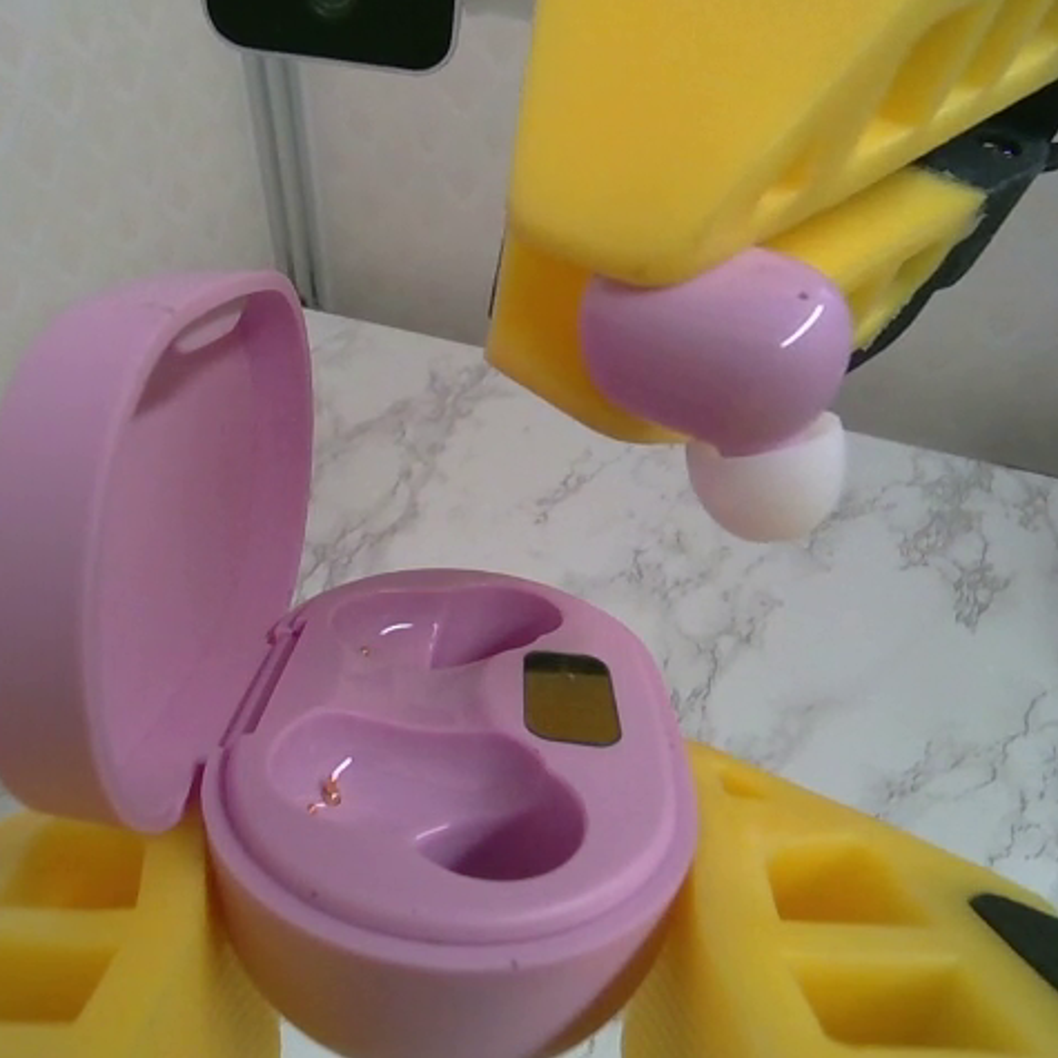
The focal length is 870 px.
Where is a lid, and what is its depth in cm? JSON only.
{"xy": [139, 515], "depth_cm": 7.3}
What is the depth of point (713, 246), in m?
0.062
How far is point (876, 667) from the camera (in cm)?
47.6
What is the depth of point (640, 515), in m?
0.583
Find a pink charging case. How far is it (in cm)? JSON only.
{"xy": [430, 767], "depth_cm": 7.3}
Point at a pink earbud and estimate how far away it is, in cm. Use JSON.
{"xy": [731, 359], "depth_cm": 6.2}
